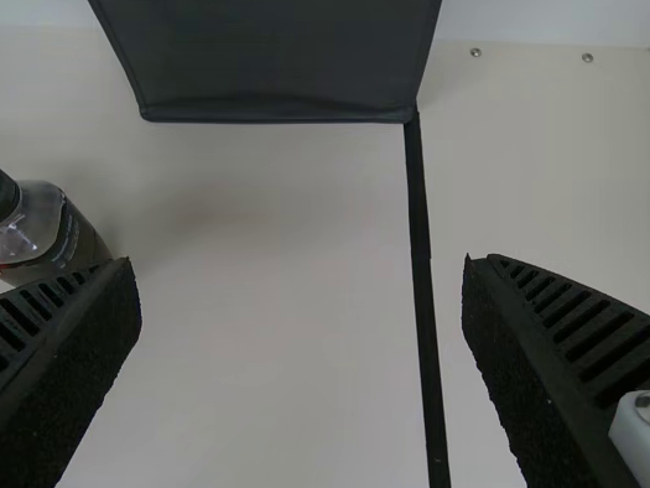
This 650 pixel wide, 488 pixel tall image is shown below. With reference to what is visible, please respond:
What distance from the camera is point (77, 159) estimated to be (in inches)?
19.92

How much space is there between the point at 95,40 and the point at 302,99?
0.275 metres

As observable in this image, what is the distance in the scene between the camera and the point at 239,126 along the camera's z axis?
52.8 cm

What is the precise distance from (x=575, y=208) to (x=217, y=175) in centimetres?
37.3

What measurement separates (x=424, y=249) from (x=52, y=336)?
416mm

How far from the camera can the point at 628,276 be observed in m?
0.469

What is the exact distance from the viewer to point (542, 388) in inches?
2.94

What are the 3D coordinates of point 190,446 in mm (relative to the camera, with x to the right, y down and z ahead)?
(-109, 164, 396)

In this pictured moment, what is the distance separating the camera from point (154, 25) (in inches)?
16.27

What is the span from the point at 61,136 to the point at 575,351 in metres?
0.558

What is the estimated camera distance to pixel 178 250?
46.7 centimetres

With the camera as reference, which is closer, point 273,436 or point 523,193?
point 273,436

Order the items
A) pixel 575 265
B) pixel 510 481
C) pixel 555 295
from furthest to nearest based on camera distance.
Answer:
pixel 575 265 → pixel 510 481 → pixel 555 295

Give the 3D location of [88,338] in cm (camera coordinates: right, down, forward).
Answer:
(-4.5, 1.8, 9.2)

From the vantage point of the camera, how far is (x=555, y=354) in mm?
80

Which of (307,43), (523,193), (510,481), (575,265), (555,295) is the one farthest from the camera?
(523,193)

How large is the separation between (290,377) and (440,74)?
385 mm

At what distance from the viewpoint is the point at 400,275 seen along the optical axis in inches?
18.21

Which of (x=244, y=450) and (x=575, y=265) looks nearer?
(x=244, y=450)

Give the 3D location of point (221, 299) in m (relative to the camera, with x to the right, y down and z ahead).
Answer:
(-0.095, 0.050, 0.448)

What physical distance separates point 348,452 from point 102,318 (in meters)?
0.343

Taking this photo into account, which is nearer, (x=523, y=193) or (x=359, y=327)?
(x=359, y=327)

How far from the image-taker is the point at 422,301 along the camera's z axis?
0.453 m
